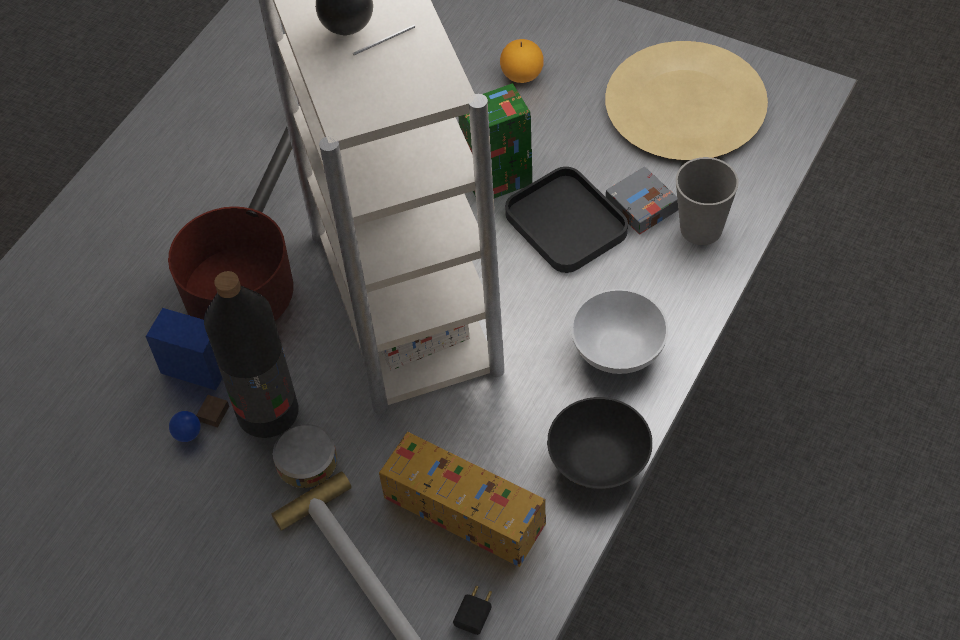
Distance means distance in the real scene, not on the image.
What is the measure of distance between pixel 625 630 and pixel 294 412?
0.978m

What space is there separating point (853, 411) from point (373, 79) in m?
1.651

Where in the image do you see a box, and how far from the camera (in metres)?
(463, 498), 1.943 metres

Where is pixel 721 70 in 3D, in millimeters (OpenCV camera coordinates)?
(392, -405, 2437)

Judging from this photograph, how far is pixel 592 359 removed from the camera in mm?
2082

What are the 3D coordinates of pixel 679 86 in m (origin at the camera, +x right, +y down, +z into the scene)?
(0.323, -0.378, 2.428)

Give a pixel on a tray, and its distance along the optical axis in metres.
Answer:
[566, 219], 2.285 metres

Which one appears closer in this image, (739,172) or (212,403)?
(212,403)

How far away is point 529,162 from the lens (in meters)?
2.285

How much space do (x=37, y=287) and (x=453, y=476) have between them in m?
0.745

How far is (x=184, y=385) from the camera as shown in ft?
7.053

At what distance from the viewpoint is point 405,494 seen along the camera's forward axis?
6.495 feet

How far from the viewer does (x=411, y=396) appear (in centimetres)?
211.7

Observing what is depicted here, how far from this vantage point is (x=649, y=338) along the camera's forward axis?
2144 mm

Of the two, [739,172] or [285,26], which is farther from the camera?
[739,172]

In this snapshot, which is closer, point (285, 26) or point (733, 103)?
point (285, 26)

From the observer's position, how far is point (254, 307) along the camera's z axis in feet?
6.228

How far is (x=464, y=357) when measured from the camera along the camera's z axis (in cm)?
213.5

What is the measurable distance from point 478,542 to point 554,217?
1.840 feet
